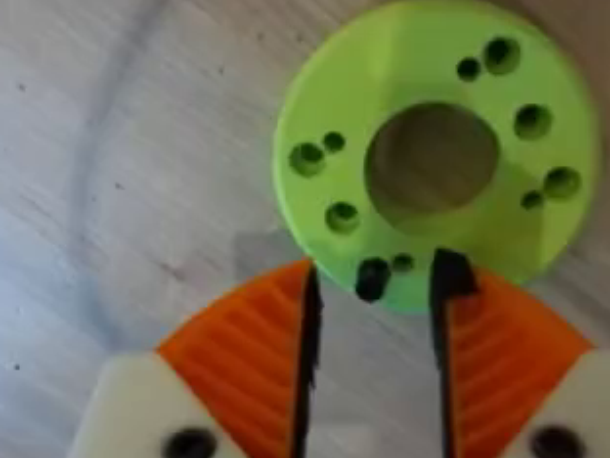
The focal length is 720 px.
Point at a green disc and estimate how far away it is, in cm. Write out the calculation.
Pixel: (436, 49)
Endpoints: (278, 194), (590, 102)
Size in pixels = sqrt((590 - 278)^2 + (194 - 102)^2) = 325 px
Actual size: about 8.9 cm
Distance = focal length * actual size / size in pixels = 720 * 8.9 / 325 = 19.7 cm
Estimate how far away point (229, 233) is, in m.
0.23
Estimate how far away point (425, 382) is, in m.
0.25
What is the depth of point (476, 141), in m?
0.21
